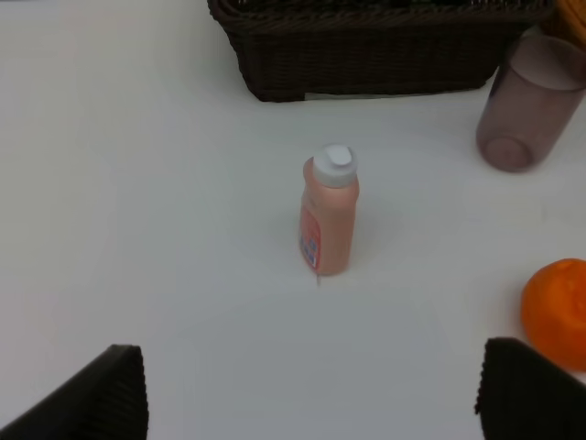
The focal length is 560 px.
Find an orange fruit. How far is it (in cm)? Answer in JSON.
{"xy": [554, 293], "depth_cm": 35.2}
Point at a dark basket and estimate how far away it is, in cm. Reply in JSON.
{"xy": [298, 48], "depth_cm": 47.2}
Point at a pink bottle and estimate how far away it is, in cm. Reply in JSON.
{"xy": [330, 194], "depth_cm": 35.0}
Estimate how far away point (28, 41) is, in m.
0.576
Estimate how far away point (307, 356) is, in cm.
38.6
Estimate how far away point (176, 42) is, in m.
0.575
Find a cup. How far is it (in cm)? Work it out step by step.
Position in the image: (540, 82)
Endpoints: (493, 165), (565, 41)
Apparent span = √((565 − 493)² + (165 − 41)²) = 143 px
True span ≈ 11.2 cm
Depth = focal length × true span ÷ apparent span = 560 × 11.2 ÷ 143 = 43.9 cm
